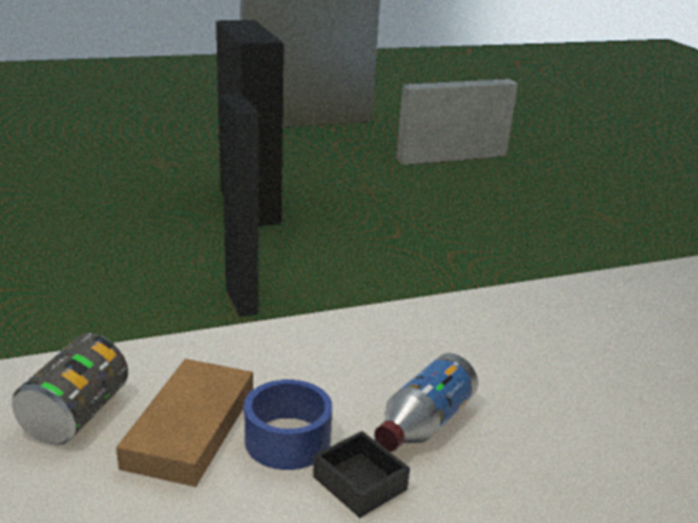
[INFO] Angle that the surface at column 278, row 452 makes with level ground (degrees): 90
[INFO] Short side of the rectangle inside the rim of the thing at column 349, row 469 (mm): 55
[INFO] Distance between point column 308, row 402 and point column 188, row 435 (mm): 135
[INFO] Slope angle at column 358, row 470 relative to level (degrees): 0
